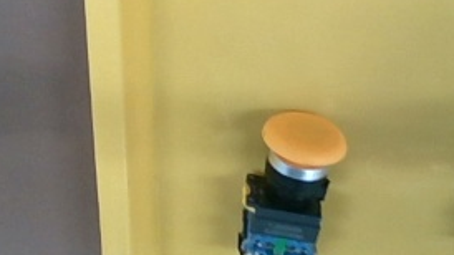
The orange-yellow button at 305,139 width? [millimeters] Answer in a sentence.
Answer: The breadth of the orange-yellow button at 305,139 is about 38 millimeters.
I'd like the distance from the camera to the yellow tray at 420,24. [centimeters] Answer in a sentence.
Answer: The yellow tray at 420,24 has a depth from the camera of 29.1 centimeters.
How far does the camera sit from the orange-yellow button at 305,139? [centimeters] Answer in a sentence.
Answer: The orange-yellow button at 305,139 appears at a camera distance of 29.1 centimeters.
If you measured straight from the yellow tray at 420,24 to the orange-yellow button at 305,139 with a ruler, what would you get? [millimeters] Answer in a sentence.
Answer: The distance from the yellow tray at 420,24 to the orange-yellow button at 305,139 is 74 millimeters.
